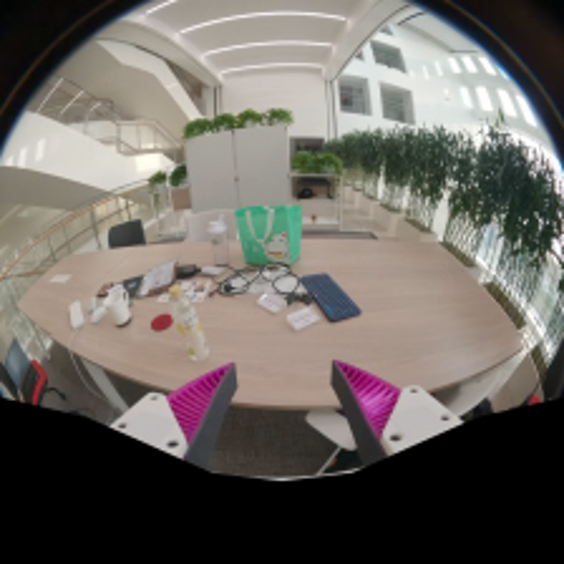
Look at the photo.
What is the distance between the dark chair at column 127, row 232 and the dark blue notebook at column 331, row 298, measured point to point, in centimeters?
about 194.2 cm

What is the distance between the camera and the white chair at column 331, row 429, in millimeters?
about 415 mm

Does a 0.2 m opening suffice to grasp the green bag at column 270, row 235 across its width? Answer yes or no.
no

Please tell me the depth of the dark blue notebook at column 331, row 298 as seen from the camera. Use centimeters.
about 75.4 cm

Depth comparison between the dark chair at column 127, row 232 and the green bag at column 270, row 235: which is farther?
the dark chair

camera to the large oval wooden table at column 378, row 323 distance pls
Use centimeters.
about 64.0 cm

